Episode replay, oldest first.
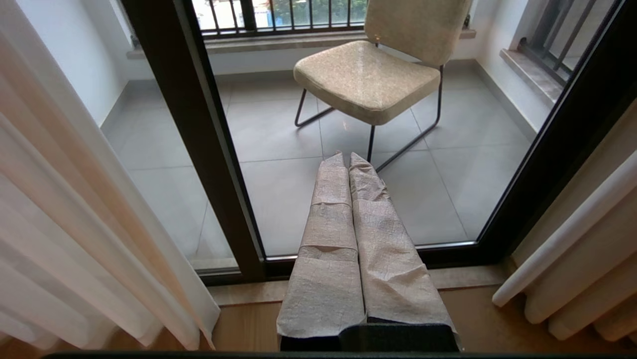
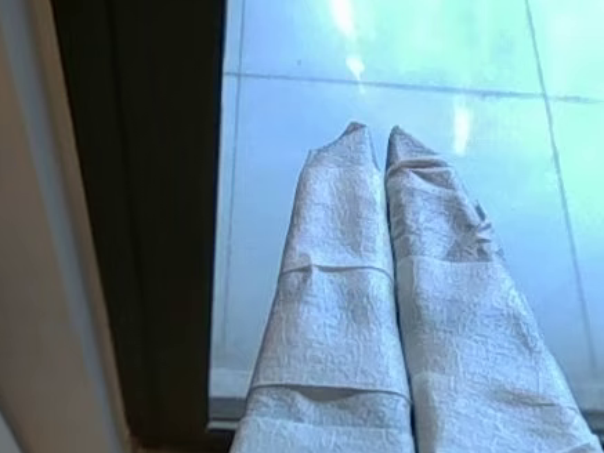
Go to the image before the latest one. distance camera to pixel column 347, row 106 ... 127 cm
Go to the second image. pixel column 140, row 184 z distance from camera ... 65 cm
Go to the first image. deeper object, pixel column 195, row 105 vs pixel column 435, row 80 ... pixel column 435, row 80
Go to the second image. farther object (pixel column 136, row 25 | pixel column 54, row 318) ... pixel column 54, row 318
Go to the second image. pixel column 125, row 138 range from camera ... 61 cm
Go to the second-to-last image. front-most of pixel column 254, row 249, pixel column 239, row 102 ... pixel column 254, row 249
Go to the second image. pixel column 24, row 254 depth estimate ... 57 cm
